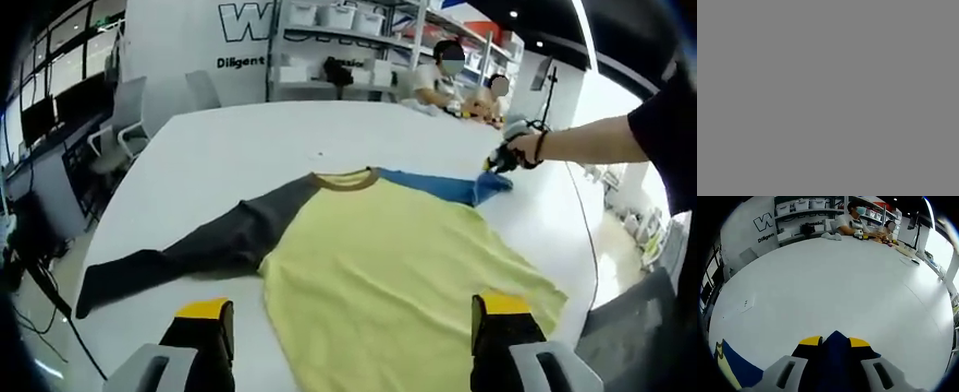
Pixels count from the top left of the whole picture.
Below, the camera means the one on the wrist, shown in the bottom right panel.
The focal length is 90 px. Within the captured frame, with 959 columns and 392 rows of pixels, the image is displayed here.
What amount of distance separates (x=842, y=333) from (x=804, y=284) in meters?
0.14

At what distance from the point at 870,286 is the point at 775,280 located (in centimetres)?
27.1

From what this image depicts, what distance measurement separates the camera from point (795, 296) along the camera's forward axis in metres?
0.17

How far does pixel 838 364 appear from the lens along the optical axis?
82 millimetres

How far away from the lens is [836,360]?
0.09 meters

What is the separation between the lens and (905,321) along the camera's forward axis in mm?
129

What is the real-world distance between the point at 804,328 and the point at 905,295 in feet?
0.83

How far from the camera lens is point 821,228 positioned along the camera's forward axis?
4.690 feet

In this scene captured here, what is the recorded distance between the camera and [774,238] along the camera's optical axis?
1.35 meters

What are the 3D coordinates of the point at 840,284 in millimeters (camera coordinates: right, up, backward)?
(16, 33, -197)

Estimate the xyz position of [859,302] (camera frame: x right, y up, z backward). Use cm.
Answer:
(5.1, -0.7, -16.4)

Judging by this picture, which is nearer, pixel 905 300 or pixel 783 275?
pixel 905 300

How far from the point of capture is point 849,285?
194mm

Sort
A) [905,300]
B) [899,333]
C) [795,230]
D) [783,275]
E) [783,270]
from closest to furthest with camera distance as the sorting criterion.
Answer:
[899,333] → [905,300] → [783,275] → [783,270] → [795,230]

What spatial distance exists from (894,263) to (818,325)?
41.0 centimetres

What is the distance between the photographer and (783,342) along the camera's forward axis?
111 millimetres

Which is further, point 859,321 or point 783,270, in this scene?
point 783,270
